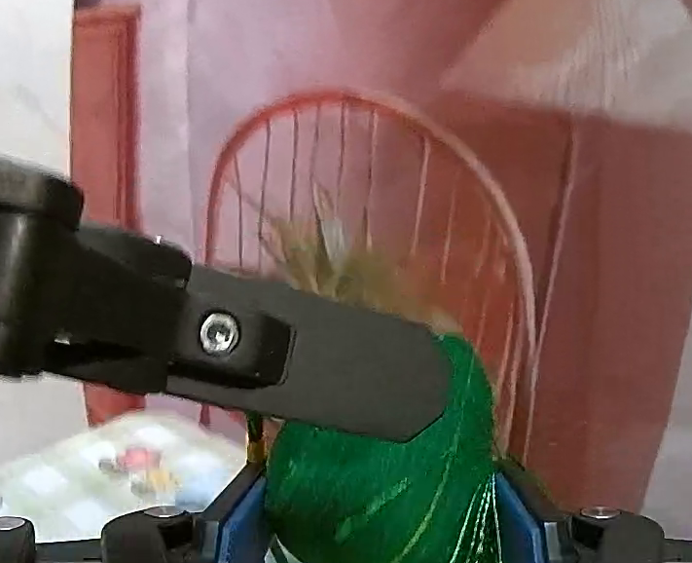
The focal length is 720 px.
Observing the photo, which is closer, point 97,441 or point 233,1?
point 97,441

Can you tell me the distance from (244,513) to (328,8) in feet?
1.94

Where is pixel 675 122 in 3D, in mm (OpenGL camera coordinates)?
(219, 108, -442)

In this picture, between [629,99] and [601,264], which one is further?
[601,264]

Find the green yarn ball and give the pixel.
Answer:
(393, 529)

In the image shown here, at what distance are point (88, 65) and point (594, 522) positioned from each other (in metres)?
0.96

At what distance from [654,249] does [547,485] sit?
0.22m

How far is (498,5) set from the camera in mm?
515

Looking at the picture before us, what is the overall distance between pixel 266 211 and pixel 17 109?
23.54 inches

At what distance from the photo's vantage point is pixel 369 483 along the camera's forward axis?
122mm

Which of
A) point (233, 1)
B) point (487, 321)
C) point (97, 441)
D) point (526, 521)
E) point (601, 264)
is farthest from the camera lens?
point (233, 1)

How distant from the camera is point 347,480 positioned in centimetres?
12.4

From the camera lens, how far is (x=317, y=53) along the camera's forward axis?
0.65 metres

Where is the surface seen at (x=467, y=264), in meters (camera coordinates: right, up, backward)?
(0.098, 0.014, -0.582)

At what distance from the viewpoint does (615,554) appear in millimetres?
82

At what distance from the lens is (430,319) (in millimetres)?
618

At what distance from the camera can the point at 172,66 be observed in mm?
796

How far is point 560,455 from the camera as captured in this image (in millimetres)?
556
